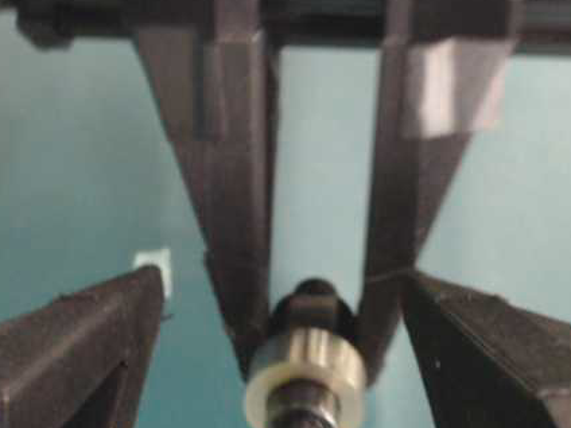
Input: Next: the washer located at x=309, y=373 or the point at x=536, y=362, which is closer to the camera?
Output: The point at x=536, y=362.
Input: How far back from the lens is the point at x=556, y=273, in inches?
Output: 11.2 in.
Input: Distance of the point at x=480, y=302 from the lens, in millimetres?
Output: 123 mm.
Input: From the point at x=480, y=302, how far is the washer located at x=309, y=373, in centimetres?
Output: 4.8 cm.
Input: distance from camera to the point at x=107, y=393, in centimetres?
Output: 12.9 cm.
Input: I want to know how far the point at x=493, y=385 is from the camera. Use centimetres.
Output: 9.7 cm.
